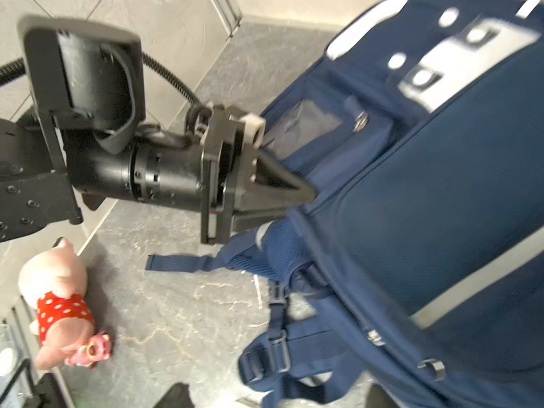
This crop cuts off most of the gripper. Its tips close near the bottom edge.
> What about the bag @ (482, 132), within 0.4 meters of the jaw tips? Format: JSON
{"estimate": true}
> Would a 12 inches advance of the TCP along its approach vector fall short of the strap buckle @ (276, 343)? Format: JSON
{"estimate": false}
